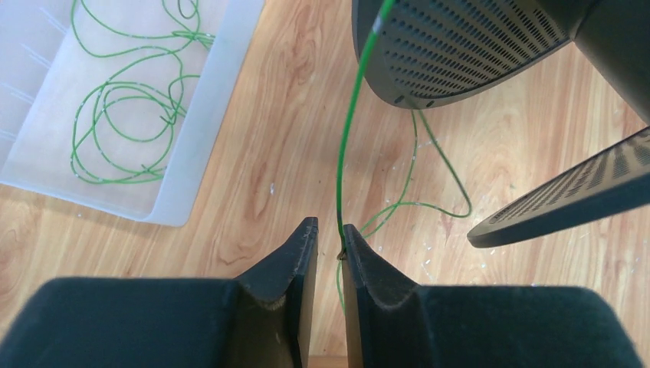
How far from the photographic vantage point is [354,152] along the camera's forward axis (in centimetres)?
28.8

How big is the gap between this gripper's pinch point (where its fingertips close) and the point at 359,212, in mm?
131

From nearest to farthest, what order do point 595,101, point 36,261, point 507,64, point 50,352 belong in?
point 50,352 → point 507,64 → point 36,261 → point 595,101

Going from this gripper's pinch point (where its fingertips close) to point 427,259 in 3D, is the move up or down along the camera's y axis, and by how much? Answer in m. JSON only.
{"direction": "down", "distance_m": 0.041}

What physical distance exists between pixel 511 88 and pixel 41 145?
0.422 m

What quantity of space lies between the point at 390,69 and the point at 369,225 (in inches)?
7.13

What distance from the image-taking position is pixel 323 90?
0.299m

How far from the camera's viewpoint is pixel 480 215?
0.909ft

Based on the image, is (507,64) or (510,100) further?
(510,100)

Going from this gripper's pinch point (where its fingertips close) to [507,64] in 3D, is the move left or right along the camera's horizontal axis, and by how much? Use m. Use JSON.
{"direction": "right", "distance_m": 0.076}

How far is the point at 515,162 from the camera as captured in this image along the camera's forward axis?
287 mm

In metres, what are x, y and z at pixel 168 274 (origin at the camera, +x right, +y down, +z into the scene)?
(-0.132, 0.071, 0.268)

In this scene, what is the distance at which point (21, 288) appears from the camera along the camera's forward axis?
265 mm

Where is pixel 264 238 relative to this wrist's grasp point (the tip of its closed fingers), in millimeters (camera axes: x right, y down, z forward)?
(-54, 24, 124)

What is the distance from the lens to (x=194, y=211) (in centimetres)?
27.8

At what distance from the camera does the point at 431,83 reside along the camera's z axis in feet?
0.429

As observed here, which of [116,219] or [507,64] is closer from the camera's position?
[507,64]

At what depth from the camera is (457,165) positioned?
0.286m

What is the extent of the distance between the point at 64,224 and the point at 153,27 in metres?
0.193

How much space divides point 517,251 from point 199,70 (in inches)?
12.48

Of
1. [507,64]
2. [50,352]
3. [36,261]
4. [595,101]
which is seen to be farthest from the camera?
[595,101]

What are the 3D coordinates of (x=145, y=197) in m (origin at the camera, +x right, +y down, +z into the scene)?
(-0.155, 0.008, 0.275)

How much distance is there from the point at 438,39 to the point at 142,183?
10.38 inches

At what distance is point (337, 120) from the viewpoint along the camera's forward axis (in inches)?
11.56

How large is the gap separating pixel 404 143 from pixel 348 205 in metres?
0.074

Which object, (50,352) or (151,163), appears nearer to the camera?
(50,352)

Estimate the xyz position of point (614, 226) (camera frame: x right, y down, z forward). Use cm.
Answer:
(24.0, 3.3, 27.6)
